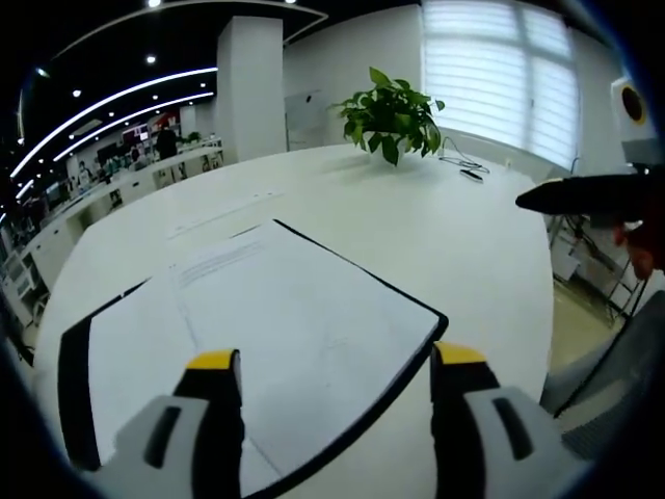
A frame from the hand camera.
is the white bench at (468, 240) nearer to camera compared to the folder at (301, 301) no
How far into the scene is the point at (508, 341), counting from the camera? Roughly 15.7 centimetres.
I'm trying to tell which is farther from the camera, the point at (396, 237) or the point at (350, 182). Looks like the point at (350, 182).
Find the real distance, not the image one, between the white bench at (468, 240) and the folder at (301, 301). ~28.7 centimetres
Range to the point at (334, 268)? That's 24.7 centimetres.
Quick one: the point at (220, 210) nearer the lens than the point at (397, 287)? no
